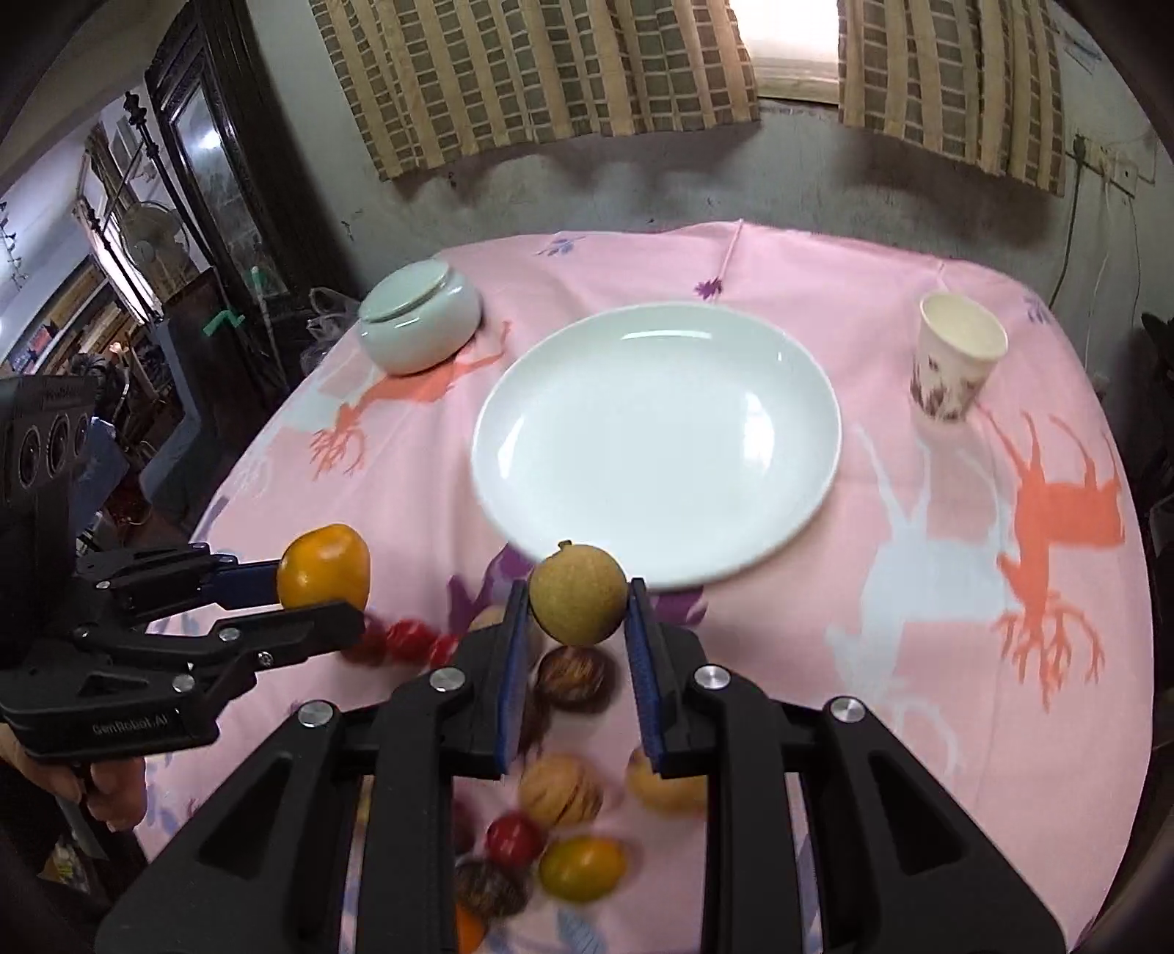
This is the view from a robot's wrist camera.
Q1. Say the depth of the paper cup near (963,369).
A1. Looks like 21.0 cm.

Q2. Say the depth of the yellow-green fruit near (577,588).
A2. Looks like 10.5 cm.

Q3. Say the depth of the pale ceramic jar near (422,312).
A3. Looks like 40.5 cm.

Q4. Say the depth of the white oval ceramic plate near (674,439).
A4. Looks like 31.4 cm.

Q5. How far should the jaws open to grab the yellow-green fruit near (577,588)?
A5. About 2.5 cm, judging by the image.

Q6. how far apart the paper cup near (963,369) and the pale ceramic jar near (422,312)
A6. Close to 46.1 cm.

